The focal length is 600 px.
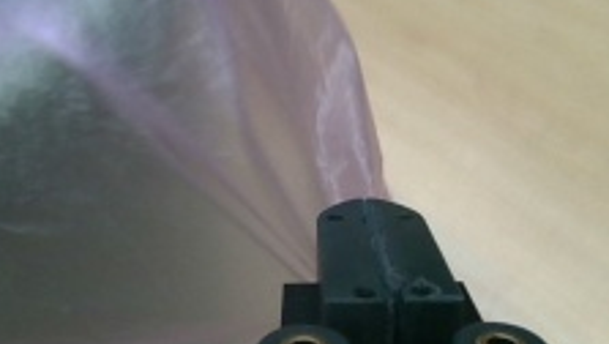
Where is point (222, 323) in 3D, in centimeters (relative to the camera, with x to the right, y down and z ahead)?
(-3.7, 6.8, 26.5)

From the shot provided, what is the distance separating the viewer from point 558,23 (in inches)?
15.40

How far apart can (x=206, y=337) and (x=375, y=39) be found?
23.1 cm

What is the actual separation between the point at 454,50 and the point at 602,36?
0.094m

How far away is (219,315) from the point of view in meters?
0.267

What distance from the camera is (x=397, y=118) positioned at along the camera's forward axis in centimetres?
34.7

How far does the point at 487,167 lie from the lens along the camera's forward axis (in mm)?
314

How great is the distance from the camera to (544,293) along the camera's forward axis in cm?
26.0

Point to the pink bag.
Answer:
(77, 124)

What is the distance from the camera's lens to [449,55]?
380 millimetres

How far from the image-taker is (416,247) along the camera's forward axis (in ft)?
0.310

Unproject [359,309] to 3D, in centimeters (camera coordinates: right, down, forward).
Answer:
(0.7, 1.8, 7.8)

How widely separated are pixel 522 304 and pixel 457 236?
0.046 meters

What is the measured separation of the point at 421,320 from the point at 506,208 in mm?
234

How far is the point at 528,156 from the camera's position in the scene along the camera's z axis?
316 mm
